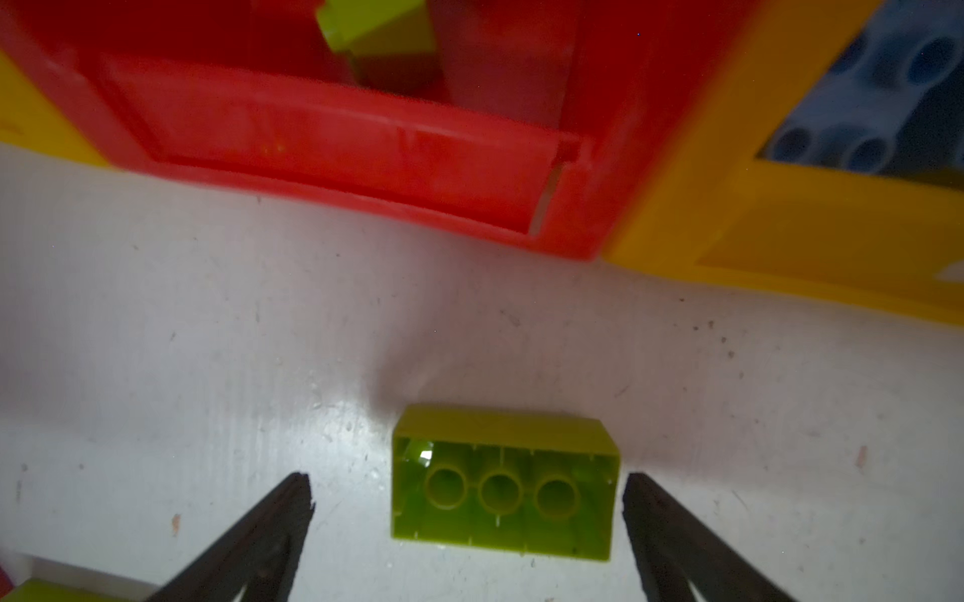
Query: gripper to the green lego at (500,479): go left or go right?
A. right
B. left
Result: A
